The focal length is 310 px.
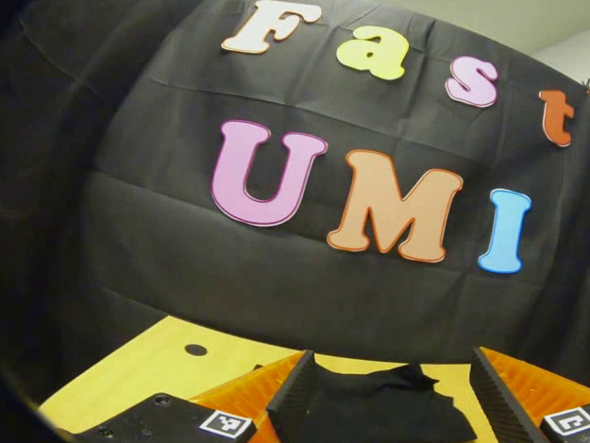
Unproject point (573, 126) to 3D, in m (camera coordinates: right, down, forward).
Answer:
(0.897, -0.374, 0.624)

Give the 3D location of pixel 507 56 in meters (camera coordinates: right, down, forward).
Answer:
(0.677, -0.668, 0.689)

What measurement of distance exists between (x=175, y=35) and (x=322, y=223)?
955 millimetres

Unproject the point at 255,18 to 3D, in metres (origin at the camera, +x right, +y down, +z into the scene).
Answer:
(-0.215, -0.783, 0.829)

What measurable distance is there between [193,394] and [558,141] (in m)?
1.193

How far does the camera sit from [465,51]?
0.721m

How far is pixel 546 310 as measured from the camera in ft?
2.149

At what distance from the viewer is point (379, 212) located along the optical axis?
2.457 feet

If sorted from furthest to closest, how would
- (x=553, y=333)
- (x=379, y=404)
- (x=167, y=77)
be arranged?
1. (x=167, y=77)
2. (x=553, y=333)
3. (x=379, y=404)

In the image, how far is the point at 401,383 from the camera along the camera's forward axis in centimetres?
52.0

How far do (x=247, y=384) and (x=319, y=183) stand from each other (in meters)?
0.695

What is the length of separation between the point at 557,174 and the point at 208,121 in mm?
1089

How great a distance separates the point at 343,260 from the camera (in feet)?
2.487

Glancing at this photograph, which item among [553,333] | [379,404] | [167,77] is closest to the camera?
[379,404]

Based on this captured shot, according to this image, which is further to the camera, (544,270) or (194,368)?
(544,270)

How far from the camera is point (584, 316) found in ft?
1.762

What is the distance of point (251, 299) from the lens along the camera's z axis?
767 millimetres

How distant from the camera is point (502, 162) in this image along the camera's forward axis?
0.698 meters

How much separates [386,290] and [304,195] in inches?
14.01

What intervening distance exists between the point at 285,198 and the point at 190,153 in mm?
322

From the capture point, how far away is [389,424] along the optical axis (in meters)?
0.372

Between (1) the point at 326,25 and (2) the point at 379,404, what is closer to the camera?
(2) the point at 379,404

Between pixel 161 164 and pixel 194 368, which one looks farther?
pixel 161 164
